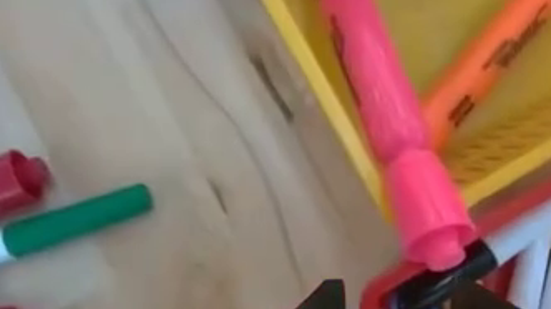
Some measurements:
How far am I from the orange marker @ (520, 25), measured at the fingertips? ~12.6 cm
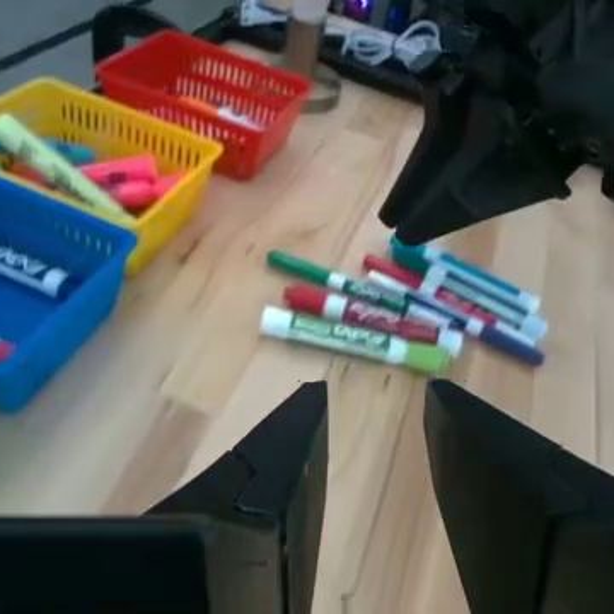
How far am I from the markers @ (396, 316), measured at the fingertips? ~26.1 cm
